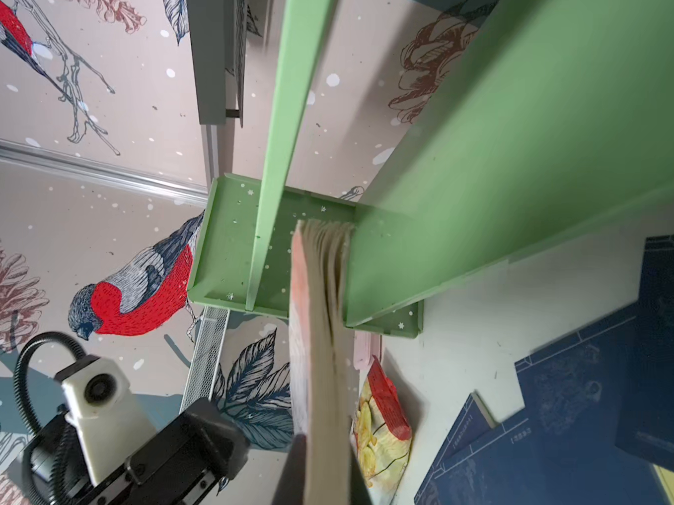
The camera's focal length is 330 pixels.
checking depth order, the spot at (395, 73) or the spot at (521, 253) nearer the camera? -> the spot at (521, 253)
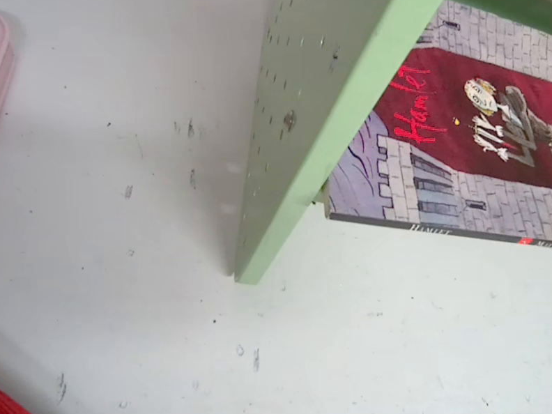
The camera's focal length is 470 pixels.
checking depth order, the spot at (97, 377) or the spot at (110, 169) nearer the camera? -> the spot at (97, 377)
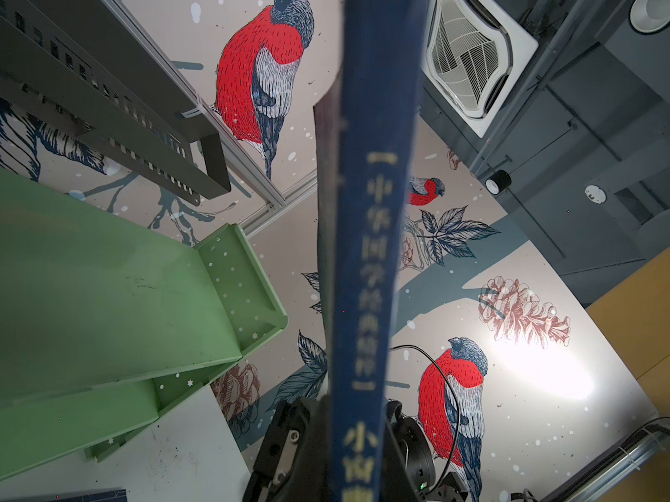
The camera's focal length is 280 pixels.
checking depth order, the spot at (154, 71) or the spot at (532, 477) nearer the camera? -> the spot at (154, 71)
